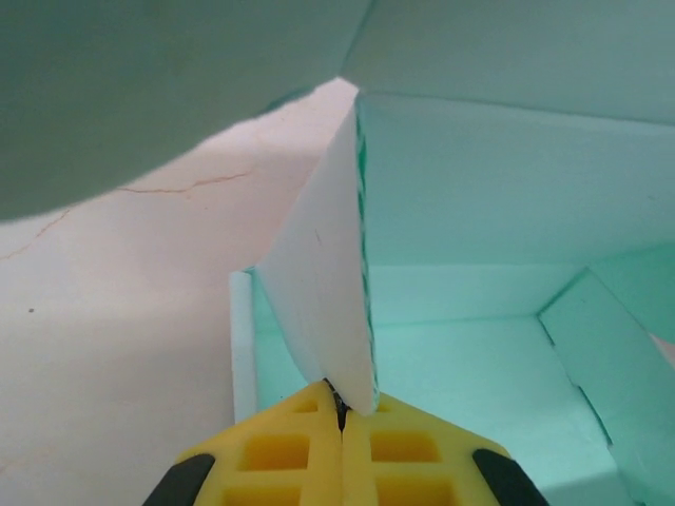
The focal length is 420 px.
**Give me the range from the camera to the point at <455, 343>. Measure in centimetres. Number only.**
18.1

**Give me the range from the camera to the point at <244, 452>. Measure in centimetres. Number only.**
6.4

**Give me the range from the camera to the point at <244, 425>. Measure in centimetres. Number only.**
7.2

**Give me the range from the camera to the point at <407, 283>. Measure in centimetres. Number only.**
15.2

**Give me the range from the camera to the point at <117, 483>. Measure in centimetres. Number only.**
12.7

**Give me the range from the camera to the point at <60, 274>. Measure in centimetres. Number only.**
15.6

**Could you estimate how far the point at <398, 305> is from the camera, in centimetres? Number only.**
16.4

